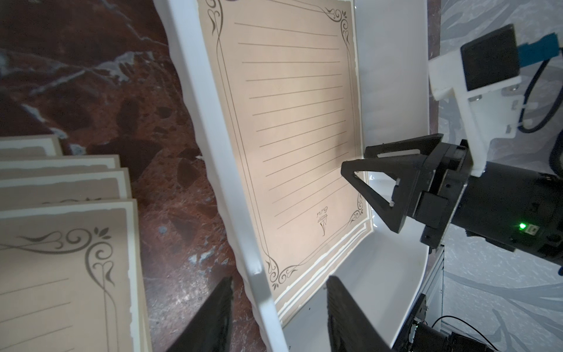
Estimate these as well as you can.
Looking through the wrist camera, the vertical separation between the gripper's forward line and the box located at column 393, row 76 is 3.2 inches up.
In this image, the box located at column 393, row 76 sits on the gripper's right.
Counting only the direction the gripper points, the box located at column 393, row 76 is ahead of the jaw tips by 7.4 inches.
